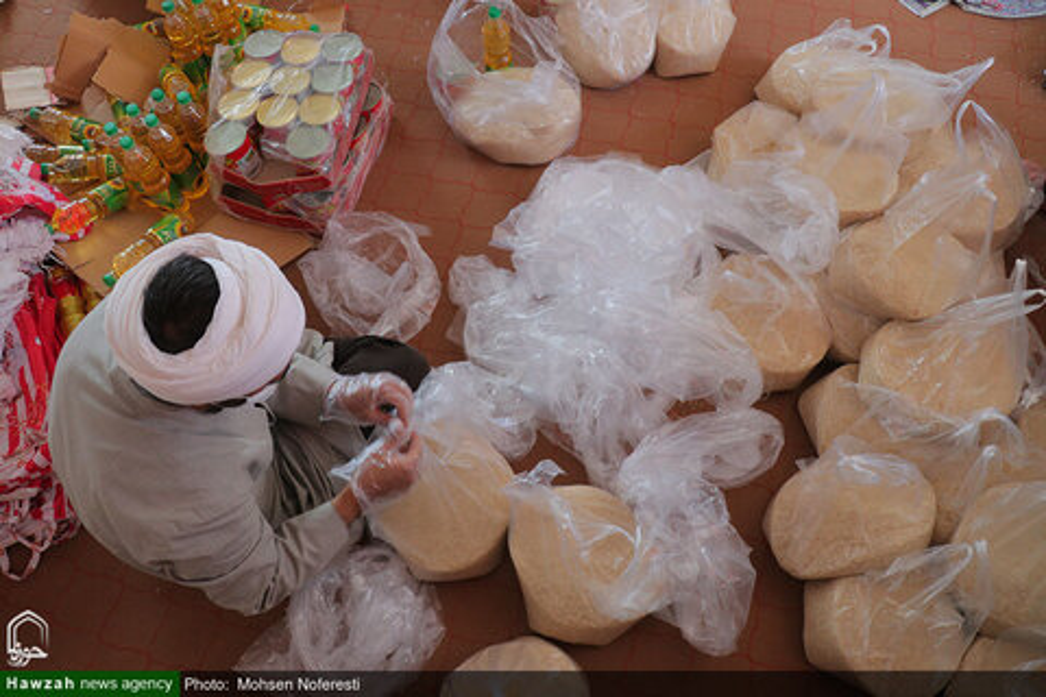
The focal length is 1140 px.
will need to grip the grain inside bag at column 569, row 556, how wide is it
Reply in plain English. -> Probably around 20 centimeters.
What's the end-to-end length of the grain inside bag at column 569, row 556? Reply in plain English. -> Approximately 31 centimeters.
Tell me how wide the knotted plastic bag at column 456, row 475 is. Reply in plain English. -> That'd be about 29 centimeters.
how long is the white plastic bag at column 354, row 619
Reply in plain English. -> Approximately 35 centimeters.
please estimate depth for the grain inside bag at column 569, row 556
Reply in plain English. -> Looks like 188 centimeters.
